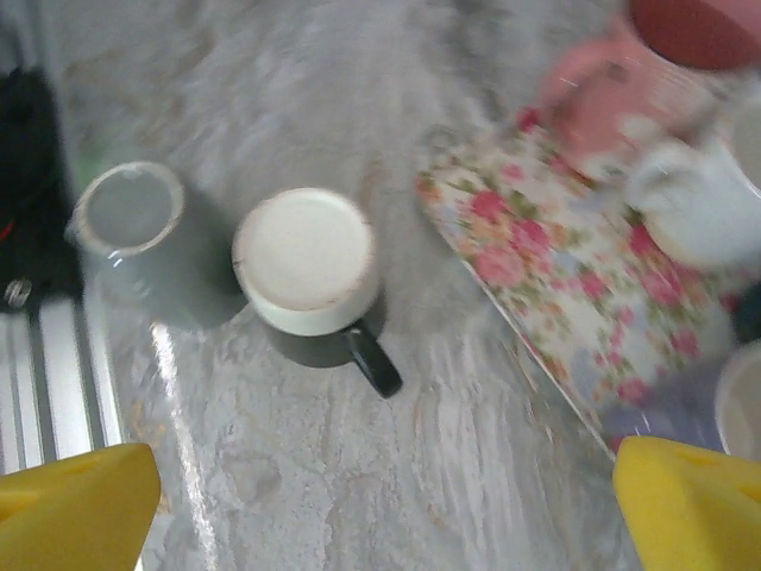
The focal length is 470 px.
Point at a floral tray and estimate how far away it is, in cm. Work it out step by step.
Pixel: (609, 314)
Edges: (509, 137), (683, 366)
Apparent size = √((683 - 509)² + (366 - 137)²) = 288 px
True size ≈ 20.7 cm
Distance = focal length × true size / apparent size = 470 × 20.7 / 288 = 33.8 cm
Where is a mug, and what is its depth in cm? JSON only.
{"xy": [304, 255], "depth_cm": 22.4}
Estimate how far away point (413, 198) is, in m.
0.349
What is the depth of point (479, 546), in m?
0.277
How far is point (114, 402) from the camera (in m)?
0.297
